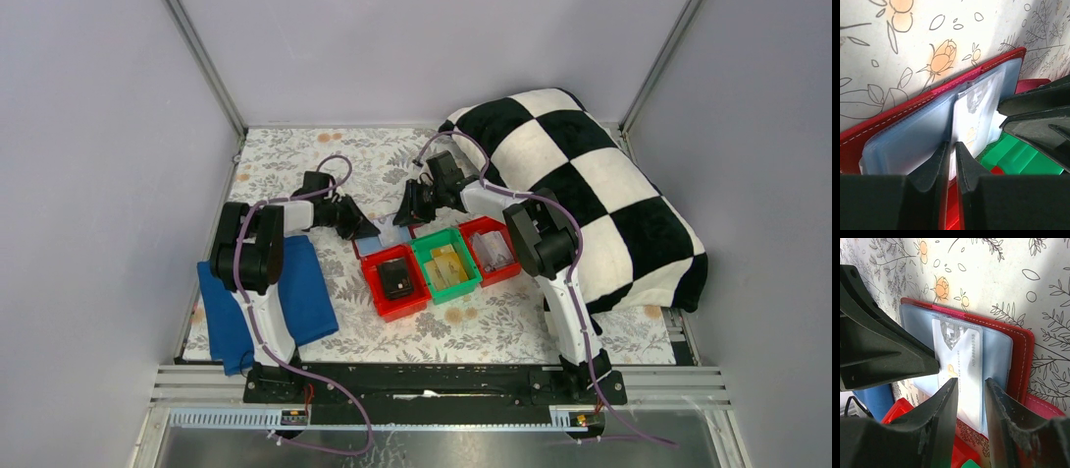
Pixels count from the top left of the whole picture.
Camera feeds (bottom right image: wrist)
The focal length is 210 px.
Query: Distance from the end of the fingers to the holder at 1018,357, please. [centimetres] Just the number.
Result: 4.0
